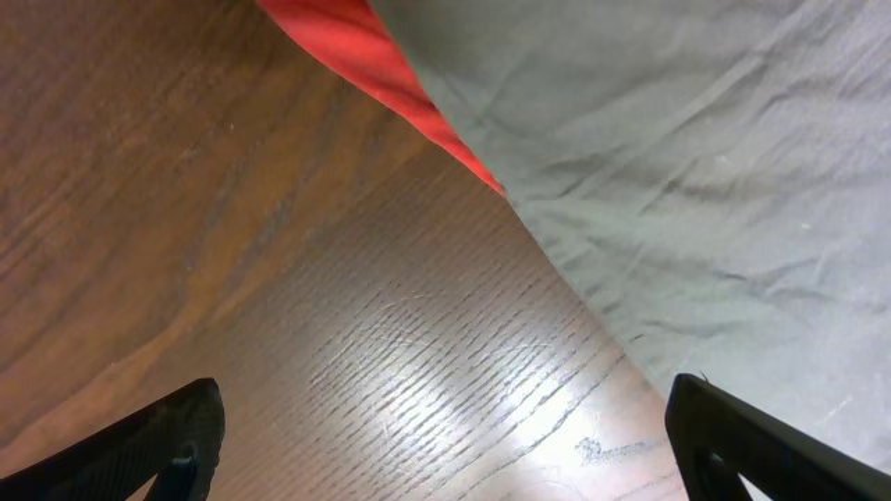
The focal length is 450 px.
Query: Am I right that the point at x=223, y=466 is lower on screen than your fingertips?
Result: Yes.
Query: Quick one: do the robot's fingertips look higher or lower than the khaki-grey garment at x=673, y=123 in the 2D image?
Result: In the 2D image, the robot's fingertips appear lower than the khaki-grey garment at x=673, y=123.
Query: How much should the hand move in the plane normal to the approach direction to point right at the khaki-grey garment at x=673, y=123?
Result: Move the gripper 99 millimetres to the right and 40 millimetres up.
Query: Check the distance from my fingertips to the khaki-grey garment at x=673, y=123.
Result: 166 millimetres, roughly.
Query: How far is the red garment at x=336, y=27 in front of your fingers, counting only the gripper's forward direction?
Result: The red garment at x=336, y=27 is 131 millimetres ahead.
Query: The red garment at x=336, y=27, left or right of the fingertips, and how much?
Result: It comes to 44 millimetres to the left.
